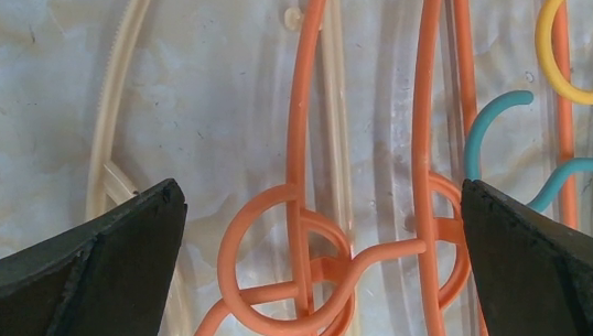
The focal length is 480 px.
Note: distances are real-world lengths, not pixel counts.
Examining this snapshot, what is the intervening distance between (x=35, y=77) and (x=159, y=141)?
0.05m

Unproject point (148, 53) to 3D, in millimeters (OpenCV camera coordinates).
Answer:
(-61, -47, 196)

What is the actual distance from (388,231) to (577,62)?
132 mm

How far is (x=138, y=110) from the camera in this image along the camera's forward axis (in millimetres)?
199

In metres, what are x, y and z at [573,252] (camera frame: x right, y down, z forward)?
(0.052, 0.016, 0.087)

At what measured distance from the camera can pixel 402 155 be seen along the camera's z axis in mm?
223

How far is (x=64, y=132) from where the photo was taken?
19.4 centimetres

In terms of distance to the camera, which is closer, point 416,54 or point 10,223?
point 10,223

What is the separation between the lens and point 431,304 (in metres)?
0.21

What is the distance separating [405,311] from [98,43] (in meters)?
0.18

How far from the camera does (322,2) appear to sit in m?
0.19

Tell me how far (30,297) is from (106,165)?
12.5 cm

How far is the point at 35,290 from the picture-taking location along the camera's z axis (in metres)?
0.08

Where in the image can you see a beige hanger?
(119, 47)

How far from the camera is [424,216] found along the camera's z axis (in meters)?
0.20

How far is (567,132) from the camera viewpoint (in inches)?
9.17

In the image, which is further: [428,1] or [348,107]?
[348,107]
